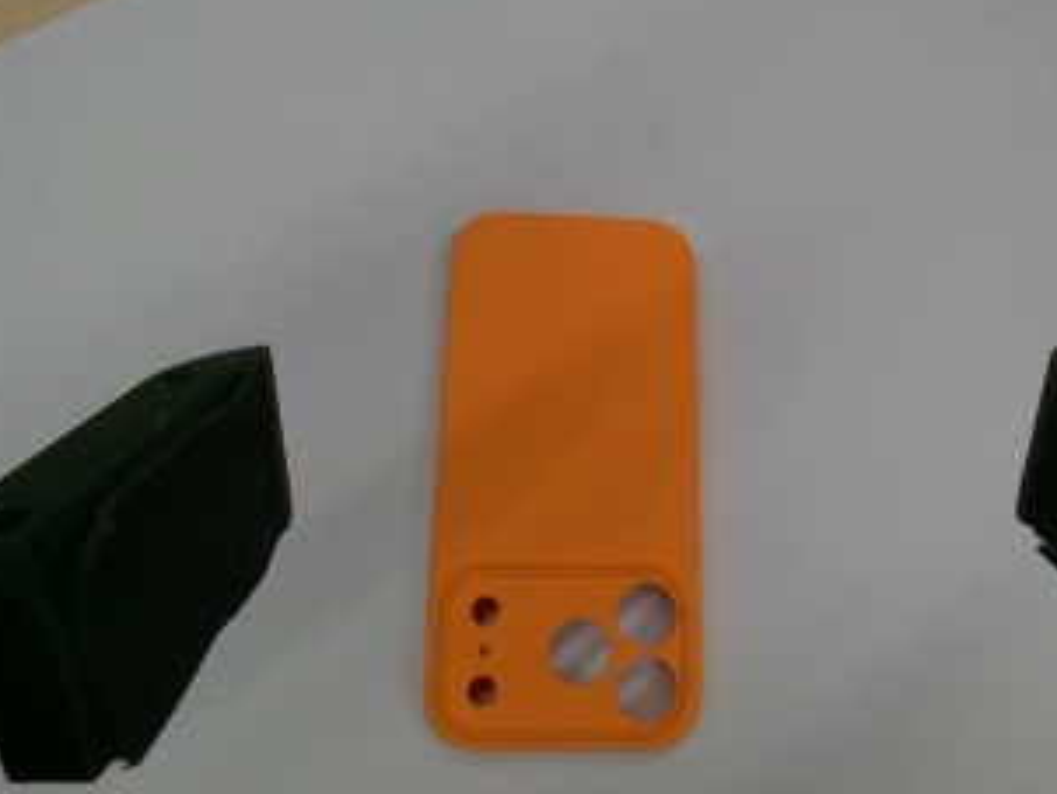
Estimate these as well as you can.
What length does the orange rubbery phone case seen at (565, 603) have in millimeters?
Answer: 151
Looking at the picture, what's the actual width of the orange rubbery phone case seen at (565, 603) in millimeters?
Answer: 74
